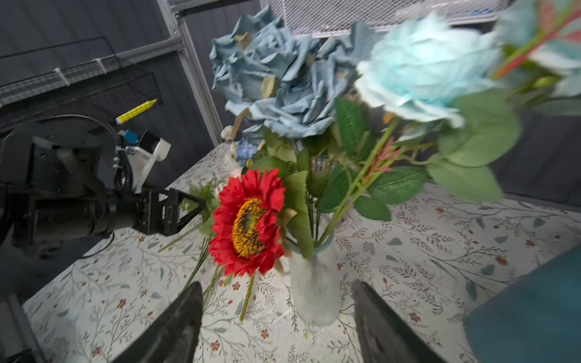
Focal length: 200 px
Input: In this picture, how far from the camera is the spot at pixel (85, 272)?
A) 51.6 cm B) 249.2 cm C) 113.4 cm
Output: A)
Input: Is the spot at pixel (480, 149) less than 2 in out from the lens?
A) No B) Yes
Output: A)
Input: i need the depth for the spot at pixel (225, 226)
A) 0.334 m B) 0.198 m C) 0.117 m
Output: B)
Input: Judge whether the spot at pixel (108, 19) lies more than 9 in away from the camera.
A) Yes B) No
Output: A)
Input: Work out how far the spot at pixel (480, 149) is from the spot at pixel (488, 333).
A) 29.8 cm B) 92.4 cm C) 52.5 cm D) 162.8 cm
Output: A)
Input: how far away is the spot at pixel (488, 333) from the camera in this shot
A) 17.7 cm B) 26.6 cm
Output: B)
